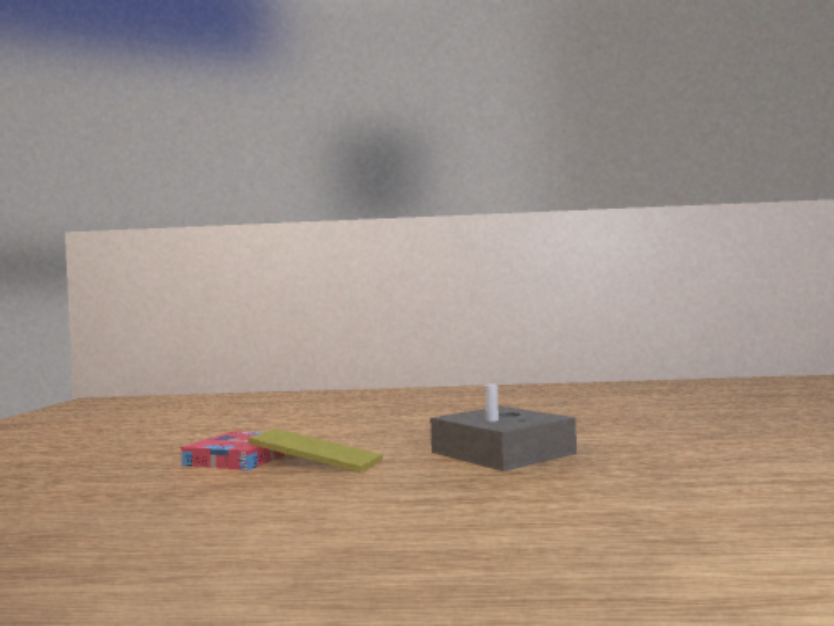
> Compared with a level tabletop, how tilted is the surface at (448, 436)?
90°
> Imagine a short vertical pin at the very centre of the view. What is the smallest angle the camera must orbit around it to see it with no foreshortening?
1°
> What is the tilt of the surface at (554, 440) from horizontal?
90°
